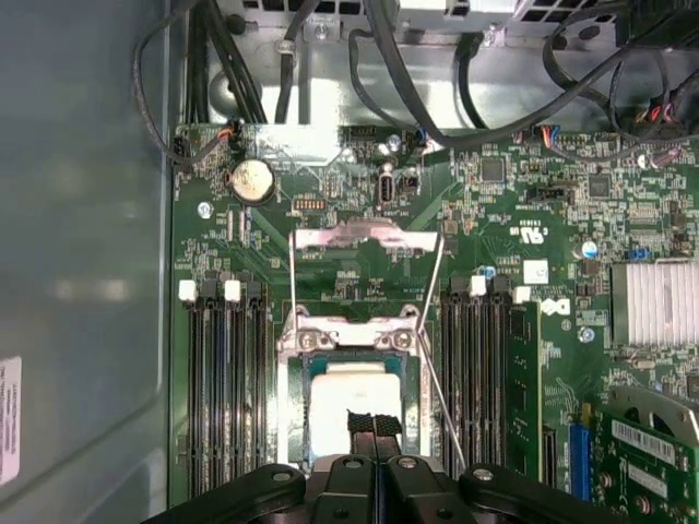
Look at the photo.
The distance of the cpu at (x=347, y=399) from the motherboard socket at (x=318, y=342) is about three centimetres.
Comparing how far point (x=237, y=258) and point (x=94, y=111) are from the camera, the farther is point (x=237, y=258).
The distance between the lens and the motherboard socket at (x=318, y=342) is twenty-one centimetres.
